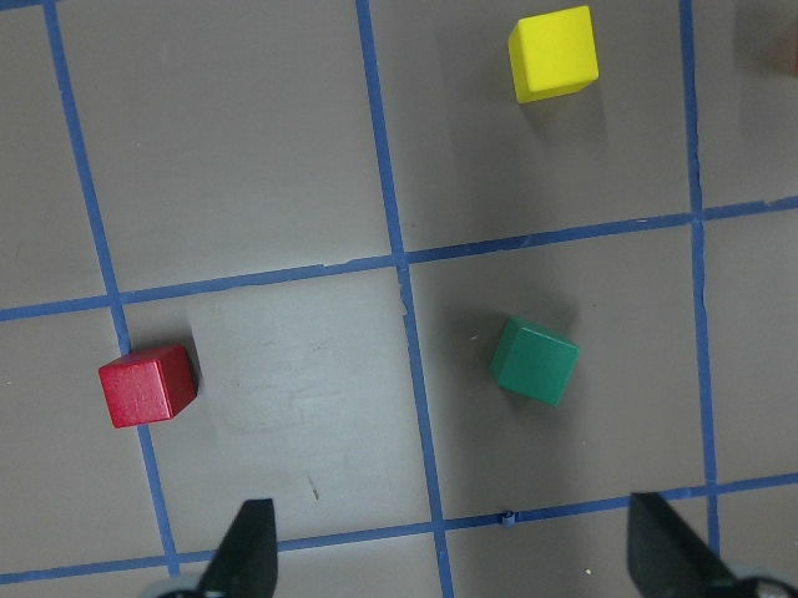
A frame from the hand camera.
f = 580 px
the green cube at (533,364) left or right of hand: Right
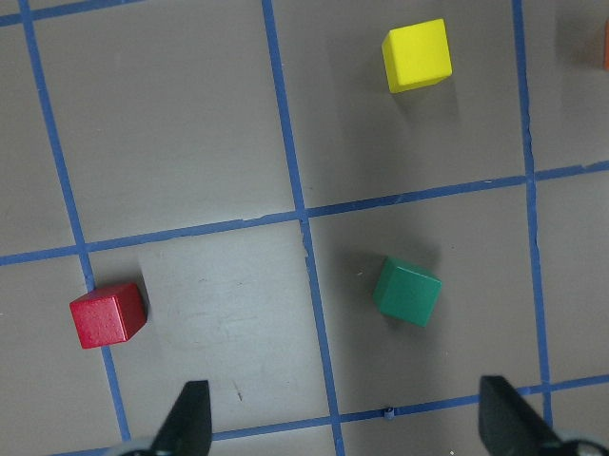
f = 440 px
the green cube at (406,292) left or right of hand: Right
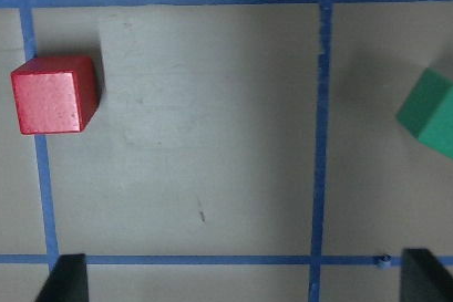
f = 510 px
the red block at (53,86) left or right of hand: Left
